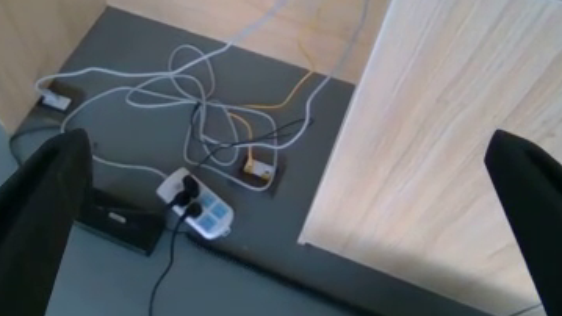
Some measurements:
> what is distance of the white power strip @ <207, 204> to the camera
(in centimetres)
About 106.3 centimetres from the camera.
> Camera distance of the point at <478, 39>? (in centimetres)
50.3 centimetres from the camera.
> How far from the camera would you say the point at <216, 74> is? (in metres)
Roughly 1.221 metres from the viewpoint.
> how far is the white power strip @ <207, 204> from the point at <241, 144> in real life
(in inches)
Straight line: 6.3 inches.
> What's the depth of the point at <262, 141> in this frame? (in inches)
45.4 inches from the camera.
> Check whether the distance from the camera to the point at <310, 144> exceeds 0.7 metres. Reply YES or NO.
YES
